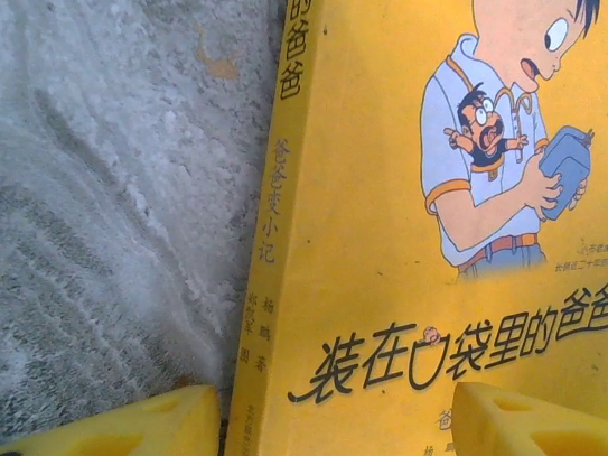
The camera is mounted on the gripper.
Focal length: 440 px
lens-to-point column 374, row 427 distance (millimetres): 96
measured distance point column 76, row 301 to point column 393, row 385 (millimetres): 68
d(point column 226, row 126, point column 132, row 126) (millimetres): 18
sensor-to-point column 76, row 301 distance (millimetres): 80
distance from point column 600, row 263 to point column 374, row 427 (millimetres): 91
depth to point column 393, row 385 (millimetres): 97
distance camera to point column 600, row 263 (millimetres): 132
